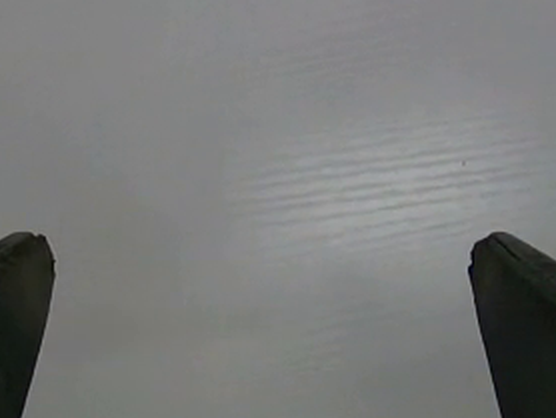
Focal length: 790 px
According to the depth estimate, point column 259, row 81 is 11.7 in from the camera.
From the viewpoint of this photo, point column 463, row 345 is 10.8 in away.
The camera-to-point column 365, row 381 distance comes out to 11.1 in.
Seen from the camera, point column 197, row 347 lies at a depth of 11.8 in.
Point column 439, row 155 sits 10.9 in from the camera.
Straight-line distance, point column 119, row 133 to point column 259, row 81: 2.4 in.
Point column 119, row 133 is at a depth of 12.3 in.
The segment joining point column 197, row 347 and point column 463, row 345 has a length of 3.9 in.
